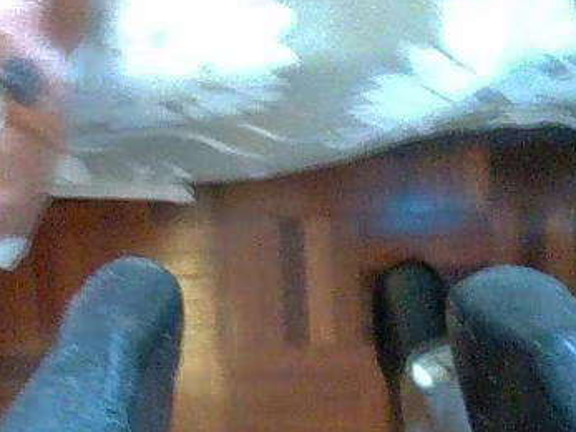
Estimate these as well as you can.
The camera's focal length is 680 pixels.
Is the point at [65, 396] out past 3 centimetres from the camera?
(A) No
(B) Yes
B

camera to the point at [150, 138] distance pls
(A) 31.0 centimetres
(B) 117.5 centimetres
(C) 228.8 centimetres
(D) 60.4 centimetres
A

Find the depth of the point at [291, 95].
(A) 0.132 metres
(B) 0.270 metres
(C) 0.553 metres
B

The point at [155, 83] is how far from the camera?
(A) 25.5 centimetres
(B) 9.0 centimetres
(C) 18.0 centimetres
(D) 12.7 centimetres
A

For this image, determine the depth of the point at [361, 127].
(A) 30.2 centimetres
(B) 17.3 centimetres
A

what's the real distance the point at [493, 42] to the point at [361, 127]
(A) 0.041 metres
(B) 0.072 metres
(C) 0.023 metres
B

